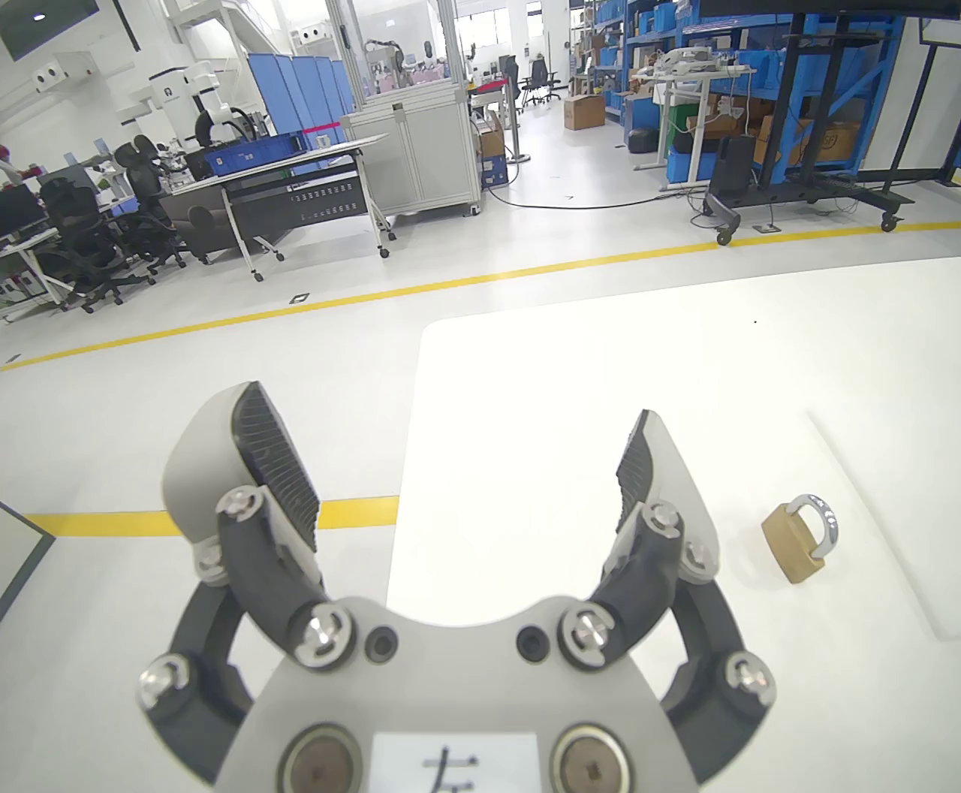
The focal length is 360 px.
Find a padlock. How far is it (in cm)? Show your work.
Location: (788, 542)
Opposite edges: (785, 503), (822, 567)
Size in pixels = √((822 − 785)² + (567 − 503)²) = 74 px
Physical size ≈ 4.3 cm
Depth = focal length × physical size / size in pixels = 360 × 4.3 / 74 = 20.9 cm
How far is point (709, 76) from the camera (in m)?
2.08
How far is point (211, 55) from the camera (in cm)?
345.5
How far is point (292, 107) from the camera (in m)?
3.13
